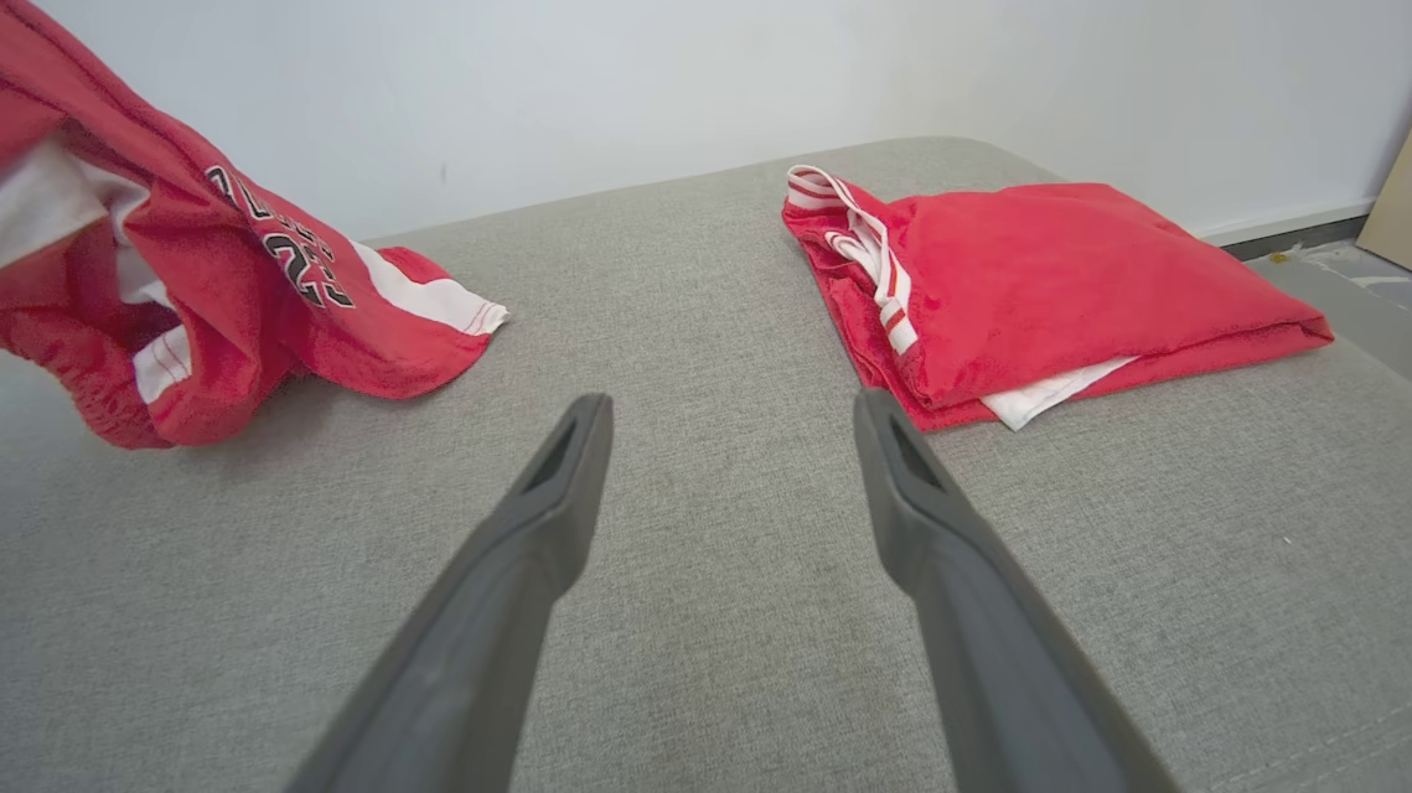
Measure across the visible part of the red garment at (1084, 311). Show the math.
Actual size ~ 21.8 cm
Endpoints: (822, 295), (1328, 326)
Size in pixels = sqrt((1328 - 822)**2 + (326 - 295)**2) = 507 px
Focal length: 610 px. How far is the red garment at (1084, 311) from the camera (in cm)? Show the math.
Depth = focal length * actual size / size in pixels = 610 * 21.8 / 507 = 26.2 cm
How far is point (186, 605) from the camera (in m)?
0.205
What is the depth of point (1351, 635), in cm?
17.1
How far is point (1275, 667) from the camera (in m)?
0.168
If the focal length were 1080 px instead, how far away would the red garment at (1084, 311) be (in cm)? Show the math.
Depth = focal length * actual size / size in pixels = 1080 * 21.8 / 507 = 46.4 cm
